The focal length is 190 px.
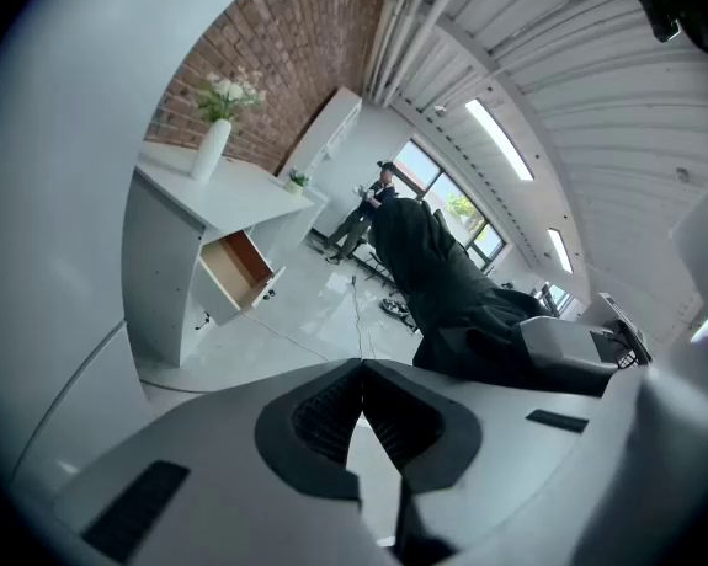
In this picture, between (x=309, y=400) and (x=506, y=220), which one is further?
(x=506, y=220)

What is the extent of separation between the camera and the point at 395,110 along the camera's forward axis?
2427 millimetres

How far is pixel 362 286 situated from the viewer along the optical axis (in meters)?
2.836

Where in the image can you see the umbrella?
[450,295]

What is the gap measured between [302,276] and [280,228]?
84.5 centimetres

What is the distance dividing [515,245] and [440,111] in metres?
3.853

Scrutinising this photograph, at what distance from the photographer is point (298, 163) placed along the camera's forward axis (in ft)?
5.759

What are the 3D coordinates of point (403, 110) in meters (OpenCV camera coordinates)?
(0.846, -3.002, 2.397)

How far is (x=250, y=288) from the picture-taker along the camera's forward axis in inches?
28.54

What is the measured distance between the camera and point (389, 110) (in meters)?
2.428

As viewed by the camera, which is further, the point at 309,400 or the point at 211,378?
the point at 211,378

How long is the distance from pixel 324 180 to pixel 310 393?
342.7 cm

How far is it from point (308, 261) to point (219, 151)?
192.6 cm

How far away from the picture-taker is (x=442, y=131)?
253.0cm

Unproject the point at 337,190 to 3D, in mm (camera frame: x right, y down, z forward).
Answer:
(-289, -1630, 3019)

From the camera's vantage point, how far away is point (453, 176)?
315.3 centimetres

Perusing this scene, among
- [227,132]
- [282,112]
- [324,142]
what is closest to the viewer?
[227,132]

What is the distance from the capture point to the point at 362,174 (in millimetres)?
2930
